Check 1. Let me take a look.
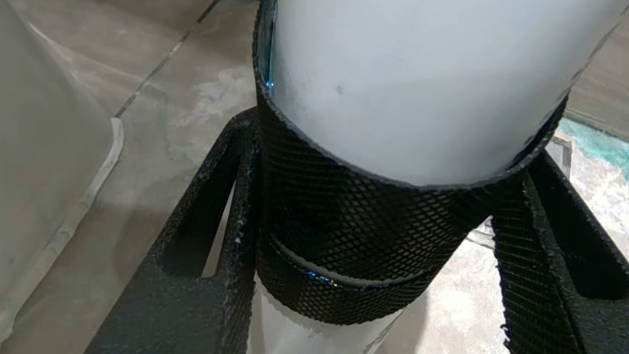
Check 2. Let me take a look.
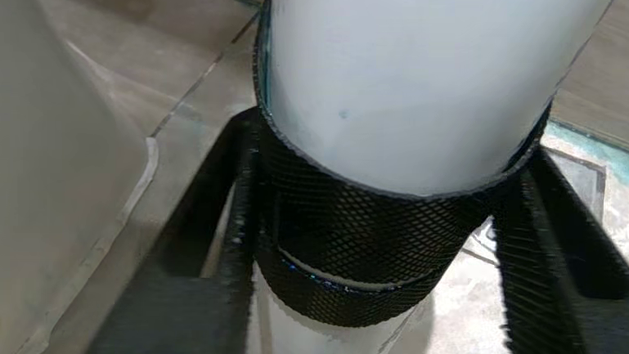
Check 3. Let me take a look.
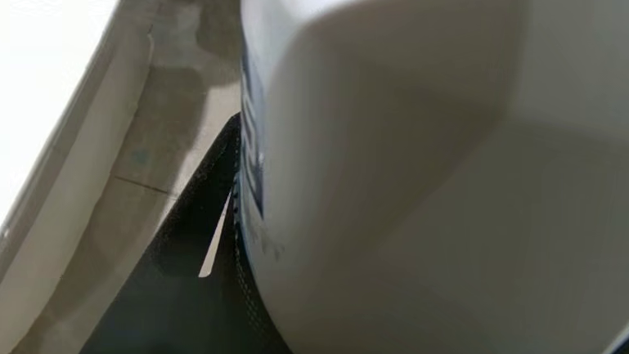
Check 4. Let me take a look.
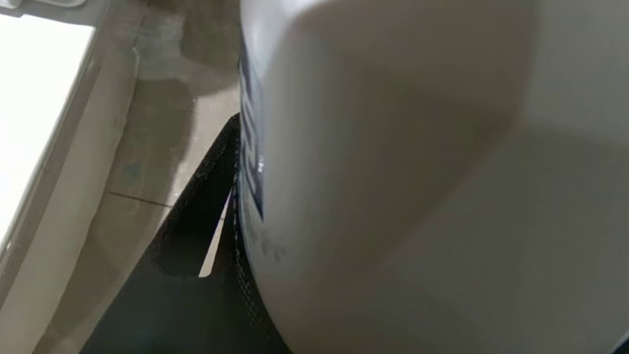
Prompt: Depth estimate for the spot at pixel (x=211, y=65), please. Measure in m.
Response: 0.864m.

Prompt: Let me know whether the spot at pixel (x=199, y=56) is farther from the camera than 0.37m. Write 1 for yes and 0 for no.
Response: 1

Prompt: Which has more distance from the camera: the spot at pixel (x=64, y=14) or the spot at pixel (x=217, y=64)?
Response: The spot at pixel (x=217, y=64).

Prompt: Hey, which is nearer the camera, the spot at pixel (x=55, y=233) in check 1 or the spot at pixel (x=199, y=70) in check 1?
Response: The spot at pixel (x=55, y=233) in check 1.

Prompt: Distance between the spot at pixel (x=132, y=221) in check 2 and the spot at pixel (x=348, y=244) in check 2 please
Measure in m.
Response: 0.225m.

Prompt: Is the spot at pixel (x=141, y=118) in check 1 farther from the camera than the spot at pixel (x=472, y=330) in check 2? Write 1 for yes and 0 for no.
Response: 1

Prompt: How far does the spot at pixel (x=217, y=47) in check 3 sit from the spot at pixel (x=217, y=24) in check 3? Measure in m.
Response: 0.043m.

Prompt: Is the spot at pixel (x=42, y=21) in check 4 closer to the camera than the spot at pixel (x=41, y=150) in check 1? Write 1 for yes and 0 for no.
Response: 0

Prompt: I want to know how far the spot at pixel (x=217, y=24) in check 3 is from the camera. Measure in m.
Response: 0.879m.

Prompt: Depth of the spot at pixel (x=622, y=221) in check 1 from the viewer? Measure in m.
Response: 0.329m.

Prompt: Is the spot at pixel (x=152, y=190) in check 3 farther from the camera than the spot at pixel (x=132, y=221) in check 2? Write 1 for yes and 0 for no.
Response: 1

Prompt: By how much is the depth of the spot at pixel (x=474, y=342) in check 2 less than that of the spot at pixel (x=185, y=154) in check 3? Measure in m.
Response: 0.520m.

